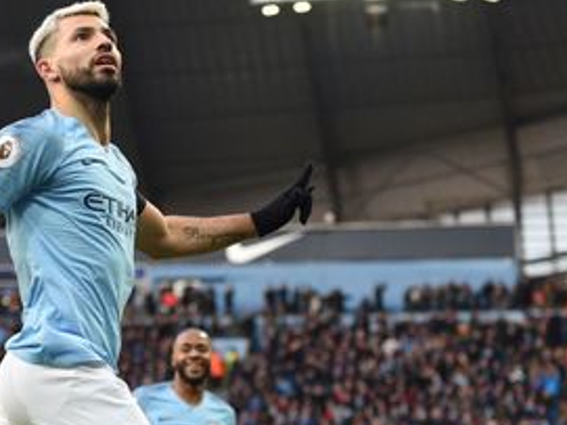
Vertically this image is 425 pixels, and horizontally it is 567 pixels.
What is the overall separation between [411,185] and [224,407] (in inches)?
1932

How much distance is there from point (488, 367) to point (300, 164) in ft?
43.1

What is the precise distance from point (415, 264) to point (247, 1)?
8.66m

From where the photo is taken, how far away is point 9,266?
59.4 meters

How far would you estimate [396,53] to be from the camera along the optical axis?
60869 mm

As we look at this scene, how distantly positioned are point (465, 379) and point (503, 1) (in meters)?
12.1

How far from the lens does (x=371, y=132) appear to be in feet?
208

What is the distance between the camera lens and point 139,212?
948cm

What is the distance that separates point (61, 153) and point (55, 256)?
0.41 m

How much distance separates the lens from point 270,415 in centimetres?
5200

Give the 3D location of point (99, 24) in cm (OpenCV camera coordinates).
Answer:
(-77, -79, 902)

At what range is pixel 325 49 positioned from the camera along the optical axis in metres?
60.5

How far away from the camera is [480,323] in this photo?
182 feet

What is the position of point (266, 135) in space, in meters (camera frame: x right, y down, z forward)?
(-0.49, -2.25, 63.14)

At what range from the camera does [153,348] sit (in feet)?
179

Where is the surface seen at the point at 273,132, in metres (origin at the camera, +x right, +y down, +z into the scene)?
(-0.31, -2.31, 63.13)

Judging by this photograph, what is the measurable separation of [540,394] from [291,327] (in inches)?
275

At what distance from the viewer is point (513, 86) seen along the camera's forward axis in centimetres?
6238
